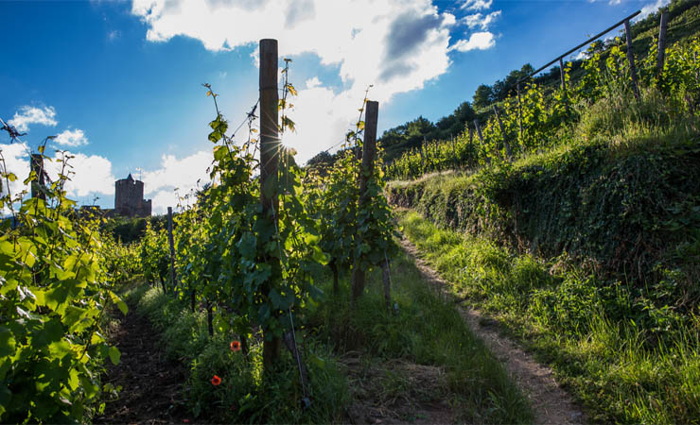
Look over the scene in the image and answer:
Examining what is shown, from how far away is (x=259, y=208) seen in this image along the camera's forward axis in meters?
2.50

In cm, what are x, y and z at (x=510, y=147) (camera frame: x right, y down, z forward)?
(452, -183, 902)

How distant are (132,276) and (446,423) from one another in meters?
16.4

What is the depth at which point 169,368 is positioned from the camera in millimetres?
3893

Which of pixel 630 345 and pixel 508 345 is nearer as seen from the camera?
pixel 630 345

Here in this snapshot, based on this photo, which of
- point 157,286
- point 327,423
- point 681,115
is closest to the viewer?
point 327,423

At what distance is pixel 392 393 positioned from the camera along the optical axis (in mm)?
2723

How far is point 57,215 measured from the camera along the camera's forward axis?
2111 millimetres

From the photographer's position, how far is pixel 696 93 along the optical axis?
18.0 ft

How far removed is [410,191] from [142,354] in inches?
445

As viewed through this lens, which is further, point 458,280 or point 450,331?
point 458,280

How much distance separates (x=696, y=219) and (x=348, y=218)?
3.99 meters

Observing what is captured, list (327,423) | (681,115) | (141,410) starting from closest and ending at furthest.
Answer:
1. (327,423)
2. (141,410)
3. (681,115)

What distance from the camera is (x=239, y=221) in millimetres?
2639

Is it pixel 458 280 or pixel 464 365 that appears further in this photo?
pixel 458 280

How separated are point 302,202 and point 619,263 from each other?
389 cm

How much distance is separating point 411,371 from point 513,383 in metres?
0.88

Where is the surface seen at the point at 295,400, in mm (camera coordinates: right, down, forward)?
(-407, 1413, 2395)

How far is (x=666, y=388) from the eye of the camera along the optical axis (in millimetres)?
2527

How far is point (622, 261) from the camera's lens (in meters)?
3.85

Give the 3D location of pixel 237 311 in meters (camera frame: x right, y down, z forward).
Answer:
(-0.96, 0.84, 2.73)

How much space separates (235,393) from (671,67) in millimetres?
8173

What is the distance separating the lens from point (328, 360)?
9.62 ft
